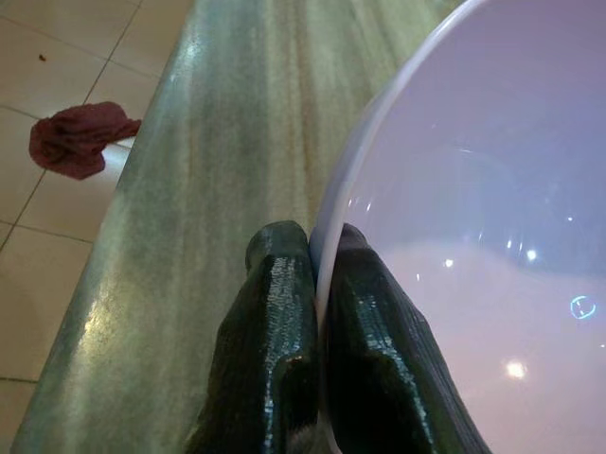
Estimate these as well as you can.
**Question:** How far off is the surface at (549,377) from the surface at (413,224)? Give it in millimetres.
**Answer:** 75 mm

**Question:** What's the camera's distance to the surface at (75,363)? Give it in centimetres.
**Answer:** I'd say 10.3 cm.

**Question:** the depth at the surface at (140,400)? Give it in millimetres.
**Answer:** Somewhere near 104 mm.

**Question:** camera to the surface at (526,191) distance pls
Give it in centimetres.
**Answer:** I'd say 13.5 cm.

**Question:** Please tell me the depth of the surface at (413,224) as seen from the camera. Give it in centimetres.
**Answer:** About 12.0 cm.

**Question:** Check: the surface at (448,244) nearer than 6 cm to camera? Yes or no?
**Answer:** No.

